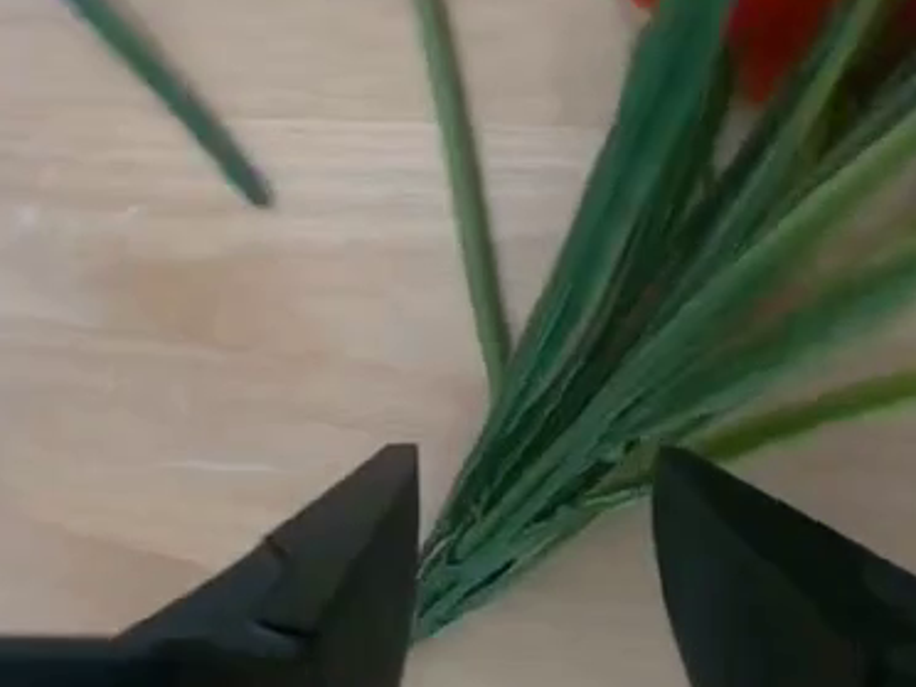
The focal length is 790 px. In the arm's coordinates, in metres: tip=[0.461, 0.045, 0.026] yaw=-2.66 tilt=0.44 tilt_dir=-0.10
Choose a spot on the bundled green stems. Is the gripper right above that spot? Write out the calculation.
Bundled green stems: at (523, 515)
Where the gripper would land: (576, 440)
Gap right in the picture ≈ -0.008 m
Gap up in the picture ≈ -0.014 m
Picture right, in the arm's axes = (cos(yaw), sin(yaw)) = (cos(-2.66), sin(-2.66)) = (-0.886, -0.463)
Picture up, in the arm's axes = (-sin(yaw), cos(yaw)) = (0.463, -0.886)
Move = gap right × picture right + gap up × picture up = -0.008 × (-0.886, -0.463) + (-0.014) × (0.463, -0.886) = (0.001, 0.016) m
Target = tip + move = (0.461, 0.045) + (0.001, 0.016) = (0.462, 0.061) m
Distance to move = √(0.001² + 0.016²) = 0.016 m
Lined up (within 0.02 m)? 0.016 < 0.02, so yes
